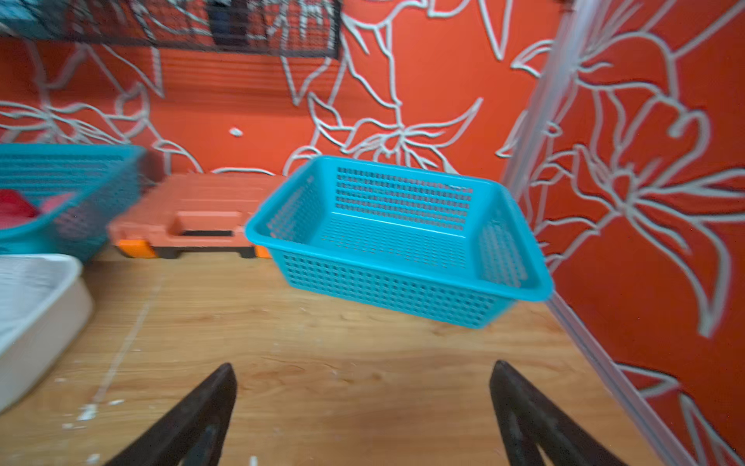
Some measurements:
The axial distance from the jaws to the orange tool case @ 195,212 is 32 centimeters.
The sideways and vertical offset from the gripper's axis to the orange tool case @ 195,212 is 27 centimeters to the left and 8 centimeters down.
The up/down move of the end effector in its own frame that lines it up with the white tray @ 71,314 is 13 centimeters down.
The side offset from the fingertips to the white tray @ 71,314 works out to 33 centimeters to the left.
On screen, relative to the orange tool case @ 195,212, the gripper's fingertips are lower.
